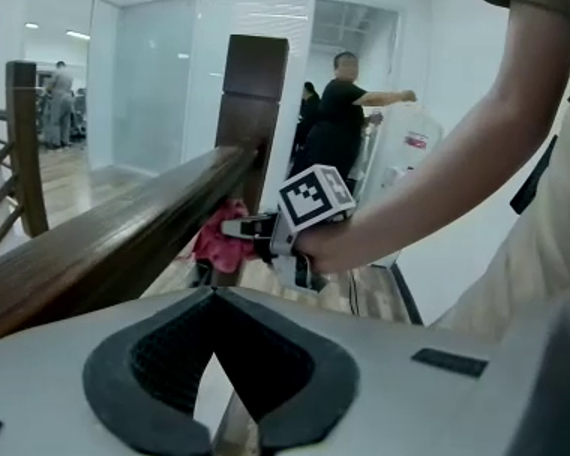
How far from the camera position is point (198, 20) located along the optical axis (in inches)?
72.46

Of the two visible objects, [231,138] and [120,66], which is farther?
[120,66]

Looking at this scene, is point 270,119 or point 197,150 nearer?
point 270,119

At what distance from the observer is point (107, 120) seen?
2.313 meters

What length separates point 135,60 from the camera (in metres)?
2.016

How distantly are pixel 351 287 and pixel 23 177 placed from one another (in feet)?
8.767

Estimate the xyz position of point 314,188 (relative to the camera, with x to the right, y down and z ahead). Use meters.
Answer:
(0.037, -0.048, 0.283)

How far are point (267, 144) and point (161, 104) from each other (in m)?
2.698

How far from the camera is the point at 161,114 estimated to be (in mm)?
2390

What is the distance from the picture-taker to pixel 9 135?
2.033 ft

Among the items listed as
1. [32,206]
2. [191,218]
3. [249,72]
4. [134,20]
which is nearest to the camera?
[191,218]

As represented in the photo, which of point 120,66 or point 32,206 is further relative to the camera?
point 120,66

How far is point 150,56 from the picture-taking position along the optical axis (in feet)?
6.589

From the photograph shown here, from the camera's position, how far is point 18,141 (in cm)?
66.3

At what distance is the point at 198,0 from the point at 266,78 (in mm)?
2748

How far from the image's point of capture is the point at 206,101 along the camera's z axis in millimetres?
2340

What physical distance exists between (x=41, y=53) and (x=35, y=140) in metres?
1.774

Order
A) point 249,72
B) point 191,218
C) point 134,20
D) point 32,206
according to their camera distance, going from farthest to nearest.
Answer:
point 134,20
point 32,206
point 249,72
point 191,218

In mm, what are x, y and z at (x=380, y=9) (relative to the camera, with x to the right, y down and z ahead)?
(1266, -2274, 1854)

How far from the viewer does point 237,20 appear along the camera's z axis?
6.182 feet

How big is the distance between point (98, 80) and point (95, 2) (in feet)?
3.577

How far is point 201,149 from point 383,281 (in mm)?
2565

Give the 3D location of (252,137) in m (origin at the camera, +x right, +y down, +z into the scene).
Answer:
(-0.073, -0.225, 0.533)
